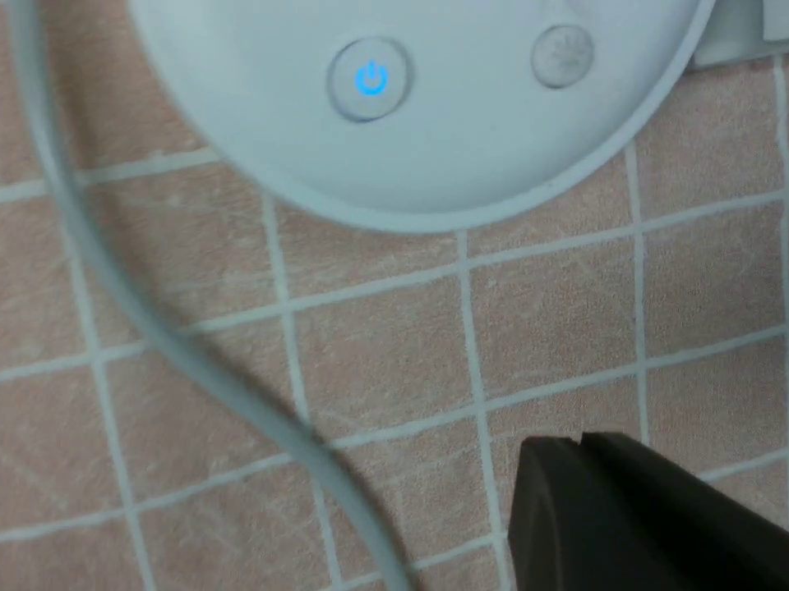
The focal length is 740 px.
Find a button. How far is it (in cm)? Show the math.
Position in the image: (371, 64)
Edges: (329, 87), (409, 71)
Apparent size = √((409 − 329)² + (87 − 71)²) = 82 px
Physical size ≈ 1.9 cm
Depth = focal length × physical size ÷ apparent size = 740 × 1.9 ÷ 82 = 17.1 cm
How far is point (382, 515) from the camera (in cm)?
22.2
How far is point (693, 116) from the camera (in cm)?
21.1
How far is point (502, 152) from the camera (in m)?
0.179
